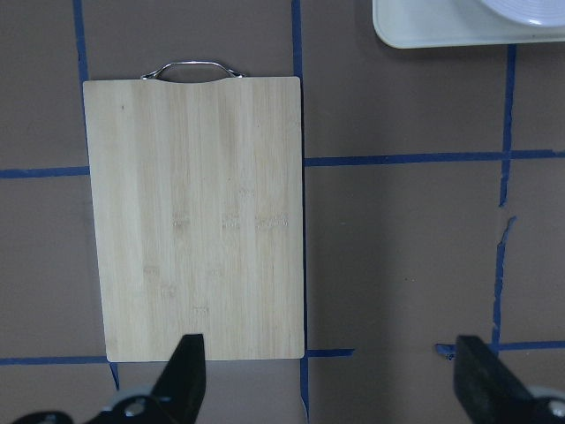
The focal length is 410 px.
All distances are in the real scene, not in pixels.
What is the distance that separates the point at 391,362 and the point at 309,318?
0.120 metres

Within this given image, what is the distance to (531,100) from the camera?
0.465 m

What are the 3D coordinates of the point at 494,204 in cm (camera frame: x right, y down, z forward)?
(24.6, -0.8, 48.2)

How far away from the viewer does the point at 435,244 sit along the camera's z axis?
49.0 centimetres

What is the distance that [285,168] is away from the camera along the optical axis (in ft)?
1.522

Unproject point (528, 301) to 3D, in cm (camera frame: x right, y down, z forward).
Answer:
(29.8, 11.1, 50.1)

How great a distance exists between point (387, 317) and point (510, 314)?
15.3 centimetres

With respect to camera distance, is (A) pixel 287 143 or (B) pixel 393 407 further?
(B) pixel 393 407

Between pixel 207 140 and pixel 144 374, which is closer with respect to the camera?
pixel 207 140

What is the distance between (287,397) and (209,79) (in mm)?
401

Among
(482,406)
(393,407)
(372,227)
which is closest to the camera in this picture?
(482,406)

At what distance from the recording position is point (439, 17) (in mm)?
449

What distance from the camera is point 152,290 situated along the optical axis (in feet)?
1.589

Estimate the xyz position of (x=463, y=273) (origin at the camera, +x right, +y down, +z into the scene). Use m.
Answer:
(0.214, 0.075, 0.495)

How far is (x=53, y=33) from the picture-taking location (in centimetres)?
45.4

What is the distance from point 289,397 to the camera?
0.522m

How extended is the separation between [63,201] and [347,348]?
388mm

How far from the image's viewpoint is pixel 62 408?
0.526m

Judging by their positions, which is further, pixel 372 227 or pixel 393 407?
pixel 393 407

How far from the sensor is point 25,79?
1.515 ft

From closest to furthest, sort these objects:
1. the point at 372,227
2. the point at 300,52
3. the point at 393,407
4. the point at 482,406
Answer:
the point at 482,406, the point at 300,52, the point at 372,227, the point at 393,407

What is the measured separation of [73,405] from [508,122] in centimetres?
63.9

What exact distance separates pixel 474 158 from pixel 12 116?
53.6 centimetres
